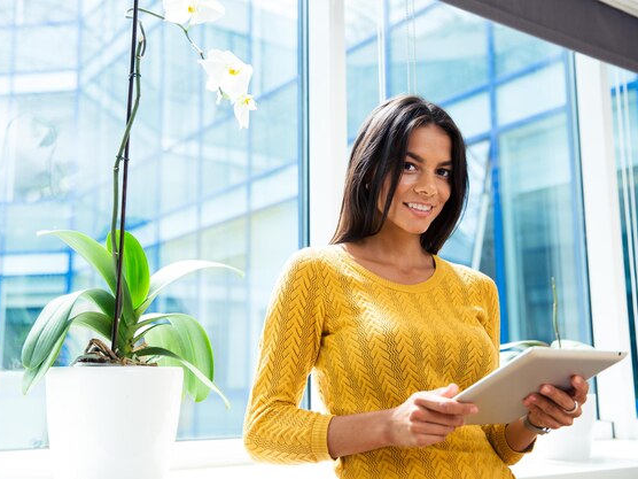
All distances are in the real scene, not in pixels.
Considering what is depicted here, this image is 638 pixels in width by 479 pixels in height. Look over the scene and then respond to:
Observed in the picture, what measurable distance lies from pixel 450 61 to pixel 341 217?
1.25 metres

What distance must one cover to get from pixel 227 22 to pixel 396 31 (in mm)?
601

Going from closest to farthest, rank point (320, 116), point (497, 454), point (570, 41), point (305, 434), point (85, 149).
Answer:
1. point (305, 434)
2. point (497, 454)
3. point (85, 149)
4. point (320, 116)
5. point (570, 41)

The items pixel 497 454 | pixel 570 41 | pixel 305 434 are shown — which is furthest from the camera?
pixel 570 41

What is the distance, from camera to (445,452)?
124cm

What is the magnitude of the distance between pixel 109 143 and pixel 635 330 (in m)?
2.15

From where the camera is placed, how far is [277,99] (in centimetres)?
202

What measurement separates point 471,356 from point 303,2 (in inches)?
50.6

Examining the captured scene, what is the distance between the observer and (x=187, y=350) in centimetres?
136

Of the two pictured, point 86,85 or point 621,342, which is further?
point 621,342

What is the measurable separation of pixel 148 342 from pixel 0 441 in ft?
1.34

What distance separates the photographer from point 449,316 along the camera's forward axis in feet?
4.51

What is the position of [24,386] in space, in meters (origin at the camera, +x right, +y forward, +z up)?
(-0.48, 1.13, -0.24)

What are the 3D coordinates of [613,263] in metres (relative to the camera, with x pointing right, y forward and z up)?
(1.12, 2.65, -0.09)

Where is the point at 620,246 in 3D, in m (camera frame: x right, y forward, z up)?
(1.16, 2.68, -0.03)

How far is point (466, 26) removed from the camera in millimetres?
2538

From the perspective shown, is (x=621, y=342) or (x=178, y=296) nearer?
(x=178, y=296)

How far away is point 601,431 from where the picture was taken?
2571mm

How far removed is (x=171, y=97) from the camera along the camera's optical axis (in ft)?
6.00

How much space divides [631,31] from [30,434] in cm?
252

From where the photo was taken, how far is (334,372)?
4.11ft

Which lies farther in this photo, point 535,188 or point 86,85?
point 535,188

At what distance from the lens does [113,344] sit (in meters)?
1.21
